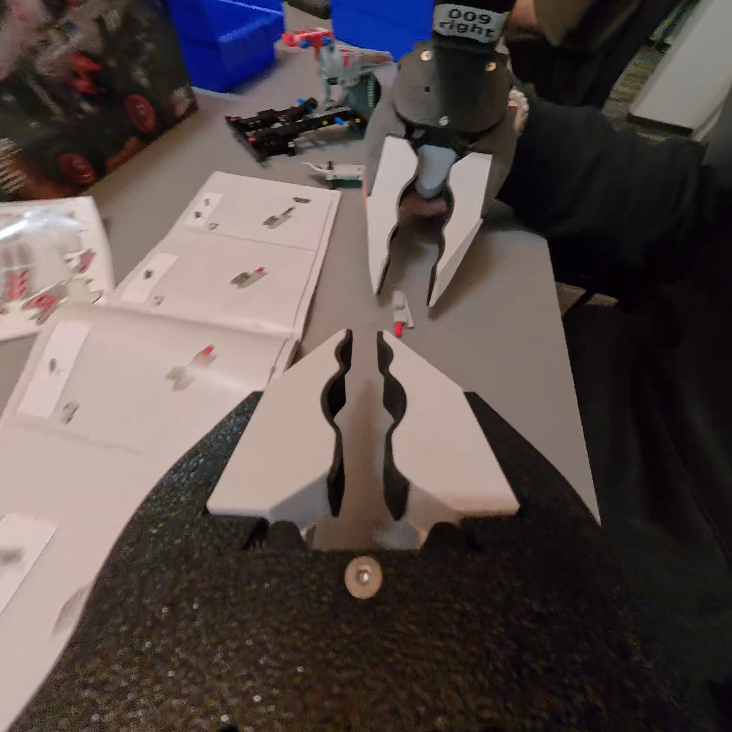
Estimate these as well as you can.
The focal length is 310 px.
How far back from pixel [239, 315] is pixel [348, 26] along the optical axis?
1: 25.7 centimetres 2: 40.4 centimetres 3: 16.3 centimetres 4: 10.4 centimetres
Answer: 2: 40.4 centimetres
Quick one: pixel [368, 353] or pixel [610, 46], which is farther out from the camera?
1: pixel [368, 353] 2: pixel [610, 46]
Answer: 2: pixel [610, 46]
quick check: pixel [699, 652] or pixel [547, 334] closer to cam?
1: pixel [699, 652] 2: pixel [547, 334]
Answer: 1: pixel [699, 652]
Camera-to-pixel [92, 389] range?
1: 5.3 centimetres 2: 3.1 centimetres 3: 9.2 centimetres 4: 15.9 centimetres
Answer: 4: 15.9 centimetres
